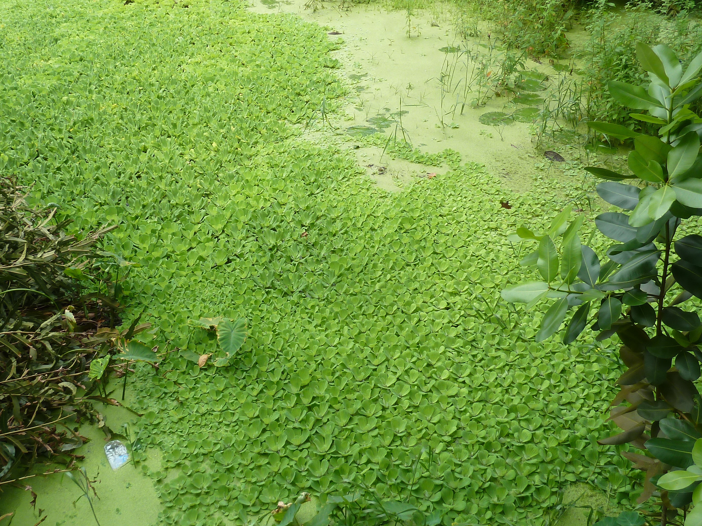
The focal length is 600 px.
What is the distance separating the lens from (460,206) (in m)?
3.00

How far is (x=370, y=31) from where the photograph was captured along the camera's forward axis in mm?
4903

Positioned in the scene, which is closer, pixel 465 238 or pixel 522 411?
pixel 522 411

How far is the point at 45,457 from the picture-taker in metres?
1.83

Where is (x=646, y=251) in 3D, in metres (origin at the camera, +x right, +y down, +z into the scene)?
(0.67, -0.03, 1.43)

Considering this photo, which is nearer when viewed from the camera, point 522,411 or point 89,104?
point 522,411

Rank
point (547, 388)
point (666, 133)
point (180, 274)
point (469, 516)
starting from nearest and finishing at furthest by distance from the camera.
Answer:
point (666, 133) → point (469, 516) → point (547, 388) → point (180, 274)

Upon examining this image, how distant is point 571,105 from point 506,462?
2552 mm

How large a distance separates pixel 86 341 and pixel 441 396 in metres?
1.28

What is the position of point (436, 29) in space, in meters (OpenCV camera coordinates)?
(0.69, -1.90, 4.91)

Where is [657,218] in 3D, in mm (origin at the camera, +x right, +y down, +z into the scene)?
(561, -84, 1163)

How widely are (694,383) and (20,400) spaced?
2100 mm

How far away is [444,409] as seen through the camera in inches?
80.3

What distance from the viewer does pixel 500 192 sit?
10.2ft

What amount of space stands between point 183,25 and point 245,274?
3.15 m

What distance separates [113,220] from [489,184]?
1882mm

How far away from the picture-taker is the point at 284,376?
213cm

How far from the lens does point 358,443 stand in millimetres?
1921

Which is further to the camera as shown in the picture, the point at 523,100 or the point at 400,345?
the point at 523,100

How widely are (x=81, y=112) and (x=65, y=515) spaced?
2554 mm

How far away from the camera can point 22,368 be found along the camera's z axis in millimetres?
1906

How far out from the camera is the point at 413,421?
78.4 inches

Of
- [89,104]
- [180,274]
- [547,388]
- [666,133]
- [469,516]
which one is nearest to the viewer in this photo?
[666,133]
